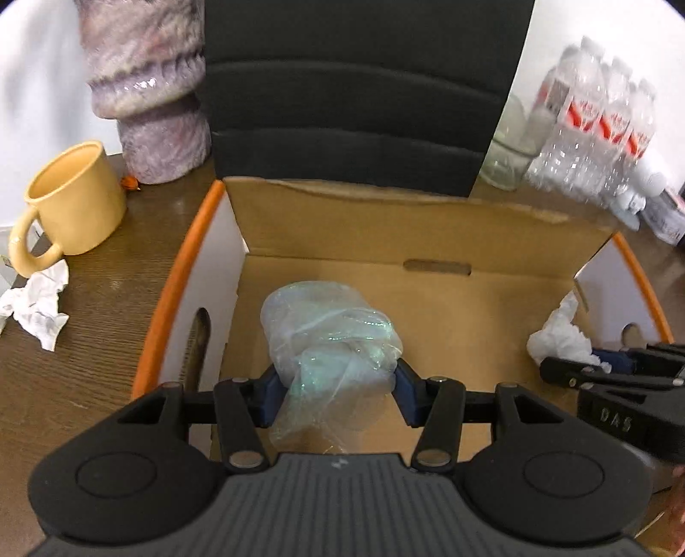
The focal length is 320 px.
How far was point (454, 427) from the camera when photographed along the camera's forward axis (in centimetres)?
7.3

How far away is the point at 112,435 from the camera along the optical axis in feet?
0.185

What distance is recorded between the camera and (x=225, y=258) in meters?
0.199

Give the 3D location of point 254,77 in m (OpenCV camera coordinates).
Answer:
(-0.071, -0.170, 0.211)

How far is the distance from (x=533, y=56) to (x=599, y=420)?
39.1 centimetres

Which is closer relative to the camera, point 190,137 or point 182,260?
point 182,260

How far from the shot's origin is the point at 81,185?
19.6 centimetres

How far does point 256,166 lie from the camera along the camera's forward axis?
277 mm

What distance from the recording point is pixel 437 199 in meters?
0.200

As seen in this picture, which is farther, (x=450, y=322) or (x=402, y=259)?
(x=402, y=259)

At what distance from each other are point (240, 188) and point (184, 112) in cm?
16.1

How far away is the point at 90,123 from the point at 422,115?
0.460 metres

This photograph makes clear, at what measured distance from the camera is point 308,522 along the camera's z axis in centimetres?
4.2

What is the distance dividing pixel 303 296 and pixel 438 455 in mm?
99

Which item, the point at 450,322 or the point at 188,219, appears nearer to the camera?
the point at 450,322

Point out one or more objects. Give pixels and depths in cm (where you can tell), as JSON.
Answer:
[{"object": "crumpled iridescent plastic bag", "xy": [330, 339], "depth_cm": 13.0}, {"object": "yellow mug", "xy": [69, 206]}, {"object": "open cardboard box", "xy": [428, 240], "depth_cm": 22.9}]

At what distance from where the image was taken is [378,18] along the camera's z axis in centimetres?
17.5

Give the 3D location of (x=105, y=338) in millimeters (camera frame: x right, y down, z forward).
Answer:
(-177, 38, 189)
